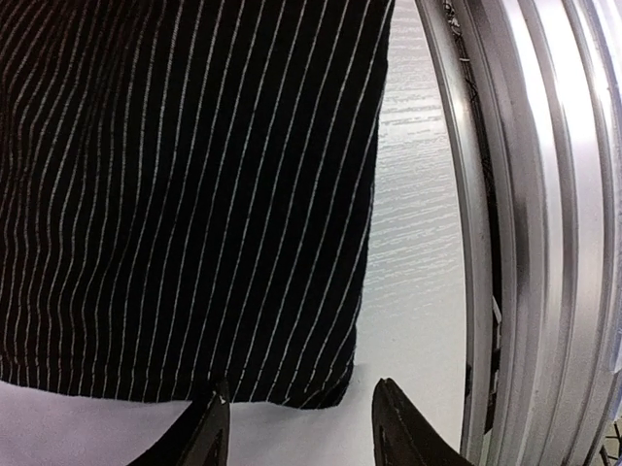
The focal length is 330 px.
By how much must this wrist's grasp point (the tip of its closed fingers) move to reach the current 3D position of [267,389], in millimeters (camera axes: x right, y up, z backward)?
(-11, -1, -8)

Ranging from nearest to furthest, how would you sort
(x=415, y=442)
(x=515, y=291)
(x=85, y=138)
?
(x=415, y=442)
(x=85, y=138)
(x=515, y=291)

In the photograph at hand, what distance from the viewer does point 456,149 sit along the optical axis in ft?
0.328

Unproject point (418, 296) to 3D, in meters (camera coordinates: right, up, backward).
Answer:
(0.039, -0.023, -0.105)

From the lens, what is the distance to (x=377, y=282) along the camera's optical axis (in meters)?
0.102

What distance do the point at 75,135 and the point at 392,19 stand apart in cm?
10.8

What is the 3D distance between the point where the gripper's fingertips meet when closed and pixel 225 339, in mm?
30

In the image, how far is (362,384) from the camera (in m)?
0.107

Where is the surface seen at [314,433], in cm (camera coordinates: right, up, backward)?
(0.5, -7.7, -10.8)

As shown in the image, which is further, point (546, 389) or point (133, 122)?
point (546, 389)

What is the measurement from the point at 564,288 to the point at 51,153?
0.617 feet

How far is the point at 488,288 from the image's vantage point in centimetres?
10.7

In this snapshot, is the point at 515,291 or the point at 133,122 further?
the point at 515,291

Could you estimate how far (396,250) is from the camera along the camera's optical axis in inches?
4.01

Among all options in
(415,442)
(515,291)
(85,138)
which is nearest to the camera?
(415,442)

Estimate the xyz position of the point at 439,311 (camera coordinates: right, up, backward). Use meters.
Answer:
(0.048, -0.029, -0.107)

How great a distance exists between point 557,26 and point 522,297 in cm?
10.8

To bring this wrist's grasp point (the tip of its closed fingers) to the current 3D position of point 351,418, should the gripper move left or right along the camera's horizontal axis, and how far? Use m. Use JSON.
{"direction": "right", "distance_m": 0.019}

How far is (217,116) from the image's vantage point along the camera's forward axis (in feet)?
0.282

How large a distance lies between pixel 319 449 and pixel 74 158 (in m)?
0.134

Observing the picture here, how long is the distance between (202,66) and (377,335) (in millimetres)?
100

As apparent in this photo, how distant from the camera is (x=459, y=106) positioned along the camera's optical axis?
0.098 meters

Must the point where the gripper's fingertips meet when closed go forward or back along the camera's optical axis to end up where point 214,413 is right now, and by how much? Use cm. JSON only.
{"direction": "back", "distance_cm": 1.8}

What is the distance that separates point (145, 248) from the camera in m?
0.090

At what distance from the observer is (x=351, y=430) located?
109mm

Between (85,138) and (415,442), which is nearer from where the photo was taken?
(415,442)
